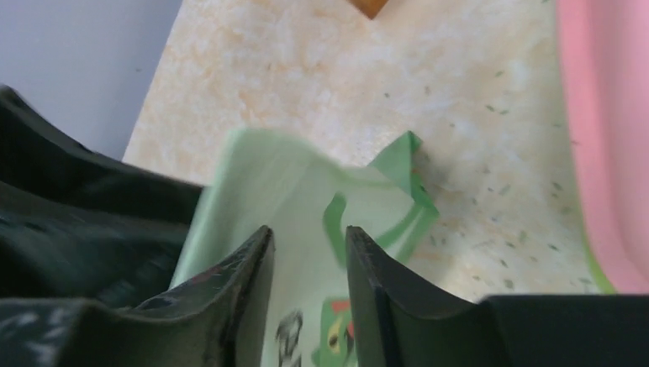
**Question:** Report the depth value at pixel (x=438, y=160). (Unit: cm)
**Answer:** 31.6 cm.

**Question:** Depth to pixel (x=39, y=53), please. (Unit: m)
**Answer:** 0.476 m.

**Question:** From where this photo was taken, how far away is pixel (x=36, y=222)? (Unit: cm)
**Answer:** 11.7 cm.

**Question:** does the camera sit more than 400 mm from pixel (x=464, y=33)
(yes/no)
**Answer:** No.

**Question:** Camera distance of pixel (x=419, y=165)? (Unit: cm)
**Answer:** 32.4 cm.

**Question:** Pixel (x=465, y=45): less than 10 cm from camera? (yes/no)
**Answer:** No.

